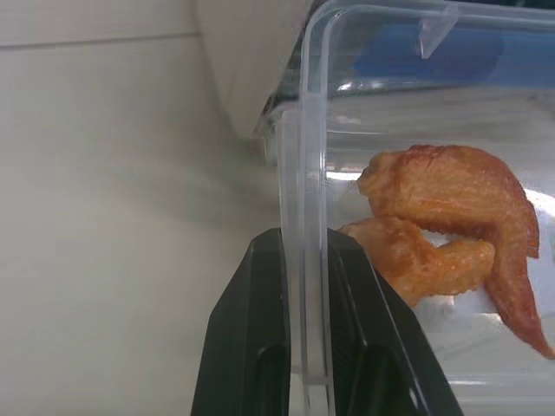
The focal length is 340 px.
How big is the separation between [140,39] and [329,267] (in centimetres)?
21.8

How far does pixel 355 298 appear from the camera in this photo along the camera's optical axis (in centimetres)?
6.6

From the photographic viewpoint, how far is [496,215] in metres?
0.114

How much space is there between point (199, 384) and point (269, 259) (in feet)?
0.090

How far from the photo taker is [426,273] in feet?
0.330

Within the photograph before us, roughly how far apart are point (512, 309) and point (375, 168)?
0.224 feet

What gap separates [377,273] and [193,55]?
20.4 centimetres

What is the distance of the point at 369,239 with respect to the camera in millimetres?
105

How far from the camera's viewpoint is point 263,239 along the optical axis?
0.080 m

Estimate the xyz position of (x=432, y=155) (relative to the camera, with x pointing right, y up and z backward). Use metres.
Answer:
(0.051, 0.018, -0.113)

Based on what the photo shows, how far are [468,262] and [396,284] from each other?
2.7 centimetres

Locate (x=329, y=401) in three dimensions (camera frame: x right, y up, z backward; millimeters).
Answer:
(11, -43, -76)

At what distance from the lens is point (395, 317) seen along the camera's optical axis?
0.064 m

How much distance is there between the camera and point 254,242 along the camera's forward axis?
8.0 centimetres

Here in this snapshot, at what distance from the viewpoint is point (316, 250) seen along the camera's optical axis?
85mm

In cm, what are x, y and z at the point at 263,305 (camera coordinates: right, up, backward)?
(-0.3, -1.8, -6.4)

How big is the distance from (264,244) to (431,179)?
66 millimetres

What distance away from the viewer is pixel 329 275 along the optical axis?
0.246 feet
